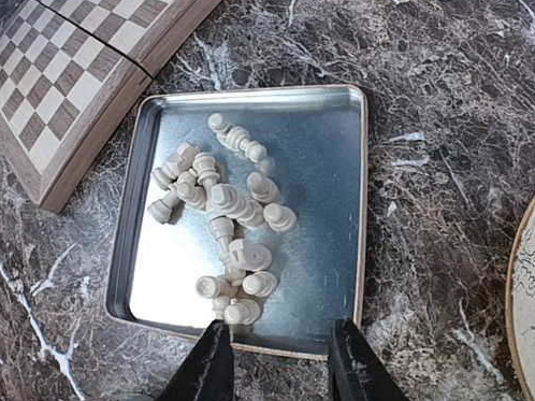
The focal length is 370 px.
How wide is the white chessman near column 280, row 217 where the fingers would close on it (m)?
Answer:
About 0.020 m
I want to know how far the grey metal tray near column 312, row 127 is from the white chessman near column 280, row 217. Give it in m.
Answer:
About 0.066 m
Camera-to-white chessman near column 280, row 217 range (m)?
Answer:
About 0.212 m
